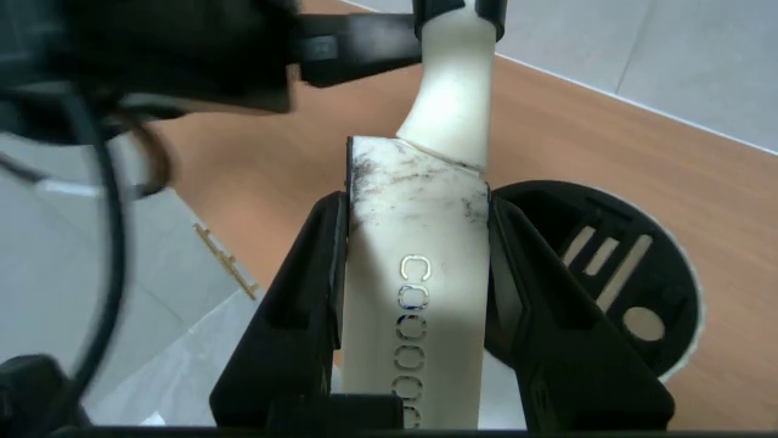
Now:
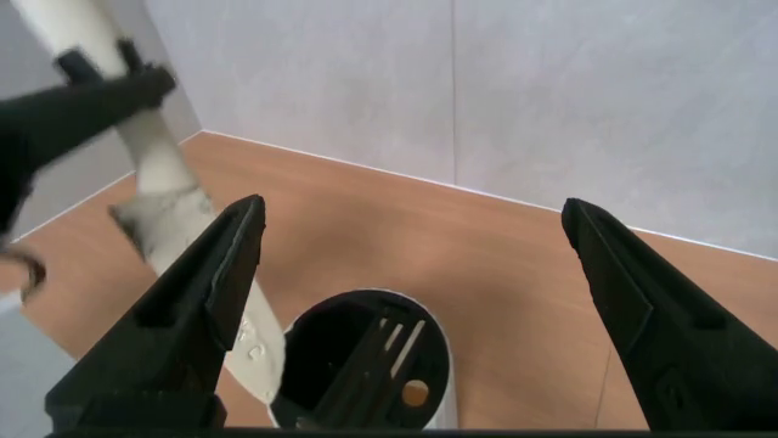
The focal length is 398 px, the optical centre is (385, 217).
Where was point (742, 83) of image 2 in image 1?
out of view
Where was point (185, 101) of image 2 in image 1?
out of view
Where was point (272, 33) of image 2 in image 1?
out of view
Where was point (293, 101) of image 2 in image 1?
out of view
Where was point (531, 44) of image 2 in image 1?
out of view
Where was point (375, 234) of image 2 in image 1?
[507, 137]
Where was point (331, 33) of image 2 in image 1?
out of view
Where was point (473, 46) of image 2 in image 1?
out of view
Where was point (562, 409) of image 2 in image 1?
[733, 380]
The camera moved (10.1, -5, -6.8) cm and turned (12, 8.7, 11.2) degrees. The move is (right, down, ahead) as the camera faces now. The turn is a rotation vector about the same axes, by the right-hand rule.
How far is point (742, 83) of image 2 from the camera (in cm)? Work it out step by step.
In image 1: out of view, so can't triangulate
Depth by eye ≈ 45.3 cm
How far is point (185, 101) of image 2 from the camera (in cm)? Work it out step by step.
In image 1: out of view, so can't triangulate
Depth by eye ≈ 108.0 cm
